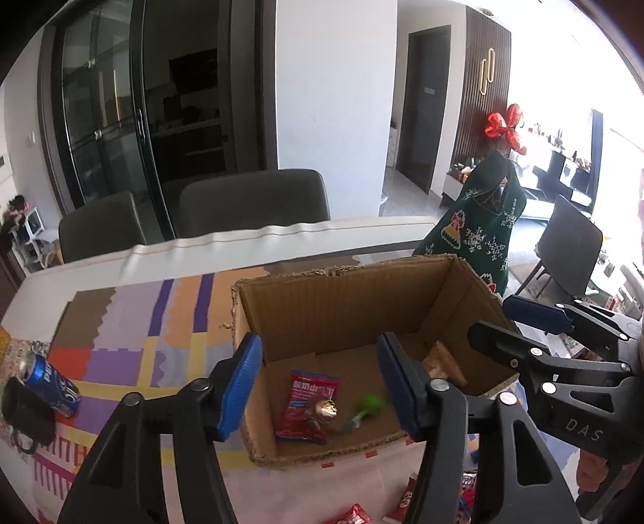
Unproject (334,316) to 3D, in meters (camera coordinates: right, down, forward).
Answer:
(0.016, 0.045, 0.258)

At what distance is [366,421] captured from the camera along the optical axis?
245mm

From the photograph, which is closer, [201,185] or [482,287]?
[482,287]

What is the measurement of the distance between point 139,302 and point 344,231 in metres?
0.46

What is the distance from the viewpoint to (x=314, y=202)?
23.05 inches

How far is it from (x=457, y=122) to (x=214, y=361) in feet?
8.60

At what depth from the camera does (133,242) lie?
1.904 feet

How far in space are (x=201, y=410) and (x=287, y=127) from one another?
1.25 metres

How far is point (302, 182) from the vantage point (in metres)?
0.57

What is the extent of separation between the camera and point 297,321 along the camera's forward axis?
0.25 meters

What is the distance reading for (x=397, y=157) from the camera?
318.7 cm

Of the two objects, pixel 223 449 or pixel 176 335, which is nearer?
pixel 223 449

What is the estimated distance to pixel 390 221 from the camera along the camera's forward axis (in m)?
0.60

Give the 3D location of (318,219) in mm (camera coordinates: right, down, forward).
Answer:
(-2, -134, 599)

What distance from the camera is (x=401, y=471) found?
0.20 meters

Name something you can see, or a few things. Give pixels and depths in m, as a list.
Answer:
- green lollipop (368,405): 0.252 m
- foil candy (326,409): 0.236 m
- red packet (306,403): 0.244 m
- tabletop (282,246): 0.509 m

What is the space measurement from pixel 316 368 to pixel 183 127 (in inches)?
130.43

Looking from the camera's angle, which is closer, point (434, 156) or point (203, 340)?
point (203, 340)
